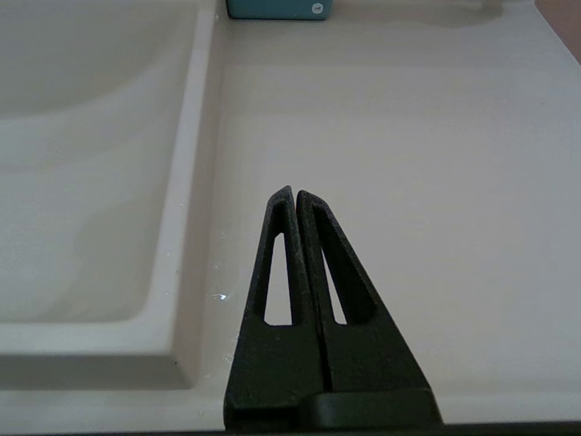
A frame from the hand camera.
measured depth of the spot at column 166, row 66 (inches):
15
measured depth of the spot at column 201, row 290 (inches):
10
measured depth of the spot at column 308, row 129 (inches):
14
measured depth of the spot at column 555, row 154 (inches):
14
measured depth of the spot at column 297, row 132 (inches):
14
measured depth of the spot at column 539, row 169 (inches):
13
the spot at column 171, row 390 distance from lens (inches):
9
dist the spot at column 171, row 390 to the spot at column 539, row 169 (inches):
13
